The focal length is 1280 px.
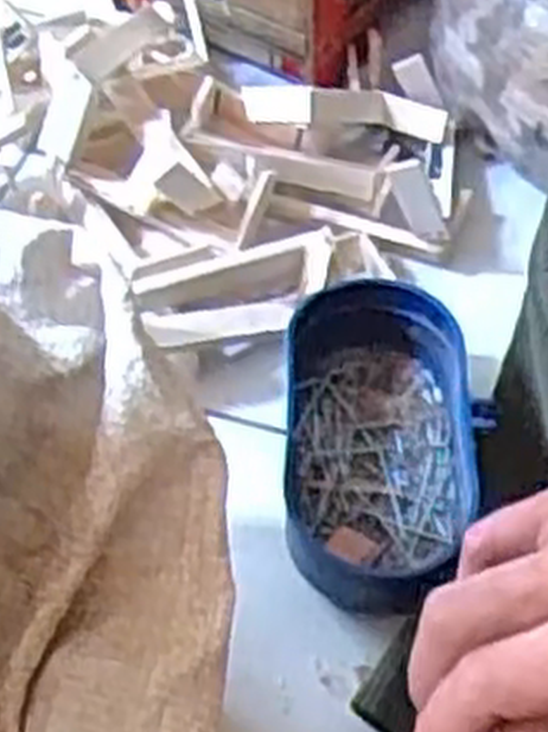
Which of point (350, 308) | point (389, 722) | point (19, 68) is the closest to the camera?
point (389, 722)

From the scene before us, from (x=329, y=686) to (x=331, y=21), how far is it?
364mm

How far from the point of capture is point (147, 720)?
0.404m

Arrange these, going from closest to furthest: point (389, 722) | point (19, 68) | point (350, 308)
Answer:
1. point (389, 722)
2. point (350, 308)
3. point (19, 68)

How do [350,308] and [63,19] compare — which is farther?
[63,19]

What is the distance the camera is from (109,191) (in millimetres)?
673

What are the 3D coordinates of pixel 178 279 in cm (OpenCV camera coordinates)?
(-4.7, -4.3, 62.7)

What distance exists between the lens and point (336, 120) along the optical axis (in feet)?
2.346

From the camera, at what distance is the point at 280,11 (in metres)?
0.703

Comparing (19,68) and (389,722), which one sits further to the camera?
(19,68)

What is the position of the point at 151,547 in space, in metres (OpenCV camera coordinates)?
(-0.042, 0.062, 0.442)

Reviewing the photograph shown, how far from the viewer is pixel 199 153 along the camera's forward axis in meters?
0.683

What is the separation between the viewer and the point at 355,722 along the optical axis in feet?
1.737

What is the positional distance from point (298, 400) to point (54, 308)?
0.176 metres

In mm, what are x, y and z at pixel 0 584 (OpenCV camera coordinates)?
(-105, 83, 497)

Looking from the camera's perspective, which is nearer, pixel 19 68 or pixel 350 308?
pixel 350 308

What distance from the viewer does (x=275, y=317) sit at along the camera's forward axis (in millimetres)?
638

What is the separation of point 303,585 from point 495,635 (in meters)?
0.193

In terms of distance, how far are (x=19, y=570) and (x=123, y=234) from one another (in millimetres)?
219

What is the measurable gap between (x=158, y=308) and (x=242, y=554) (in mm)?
135

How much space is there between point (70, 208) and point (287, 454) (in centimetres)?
19.0

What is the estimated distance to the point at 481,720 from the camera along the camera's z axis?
368 millimetres

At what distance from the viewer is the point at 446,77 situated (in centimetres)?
68.4
